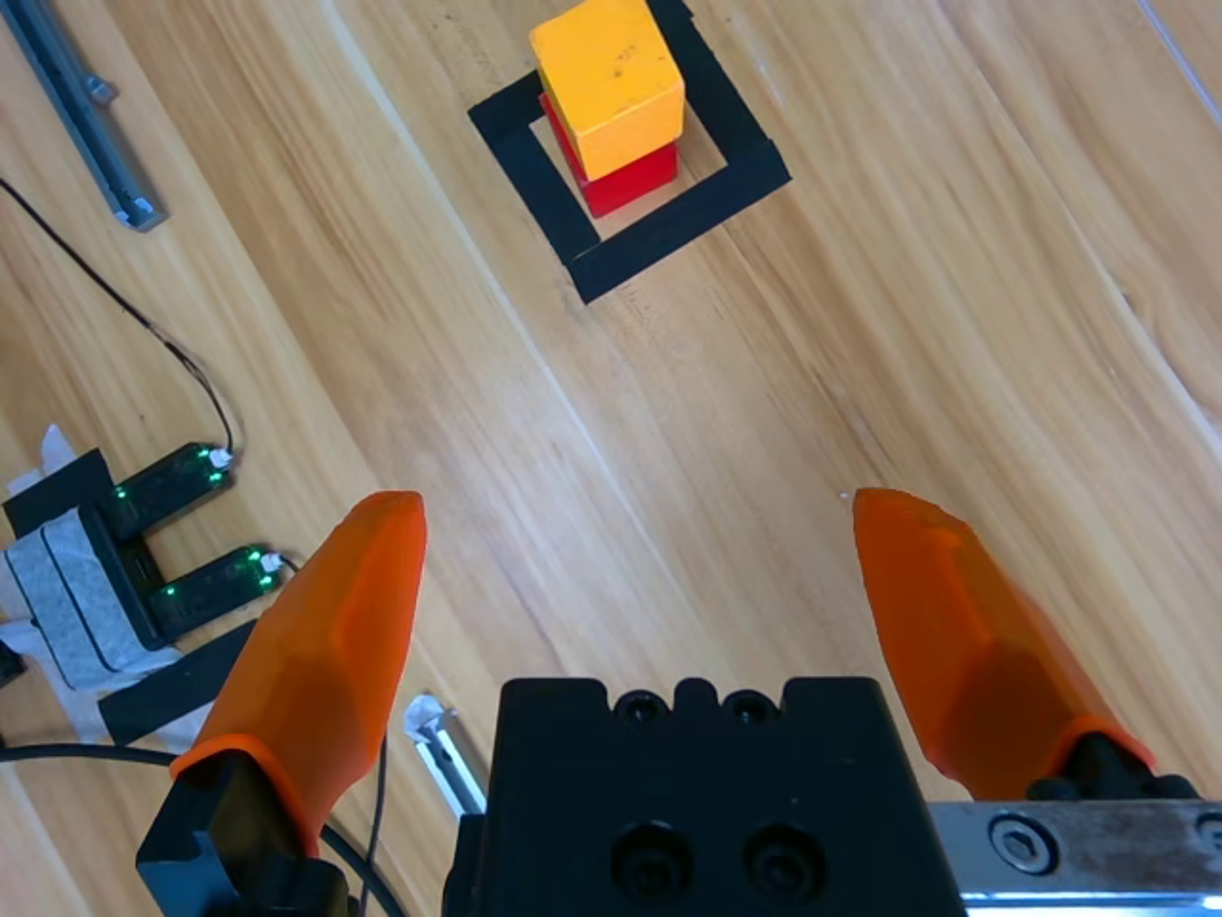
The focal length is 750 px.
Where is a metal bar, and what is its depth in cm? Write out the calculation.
Position in the image: (79, 106)
Endpoints: (63, 122), (115, 93)
Span in pixels = sqrt((115 - 63)^2 + (122 - 93)^2) = 60 px
Real span: about 2.7 cm
Depth = focal length * real span / span in pixels = 750 * 2.7 / 60 = 33.8 cm
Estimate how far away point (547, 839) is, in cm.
6.6
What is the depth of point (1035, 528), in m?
0.307
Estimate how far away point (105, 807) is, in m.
0.348
